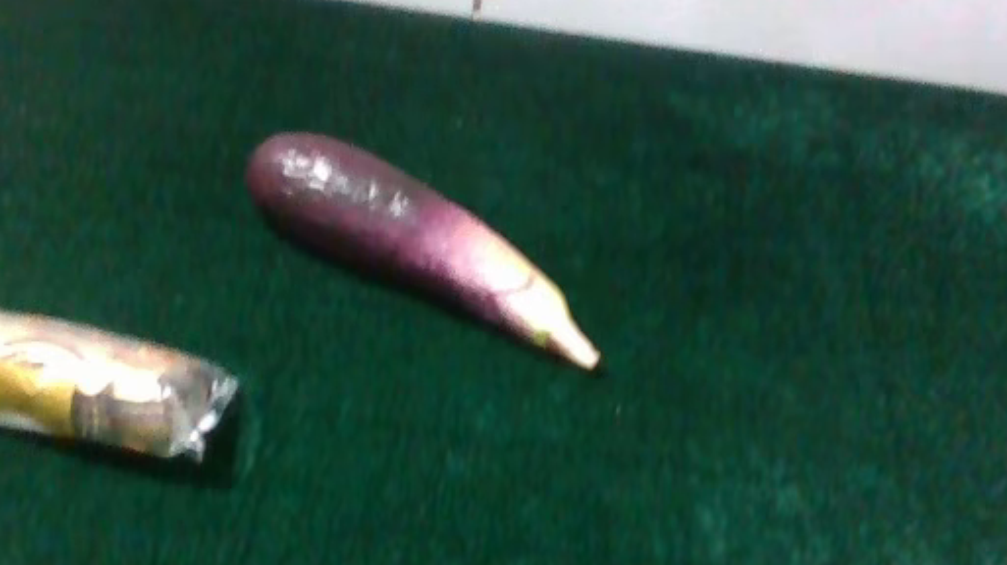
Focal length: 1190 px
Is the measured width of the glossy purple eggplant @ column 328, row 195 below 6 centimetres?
Yes
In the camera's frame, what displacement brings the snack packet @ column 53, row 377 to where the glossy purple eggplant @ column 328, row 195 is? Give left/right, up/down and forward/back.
8.7 centimetres to the right, 7.5 centimetres up, 7.3 centimetres forward
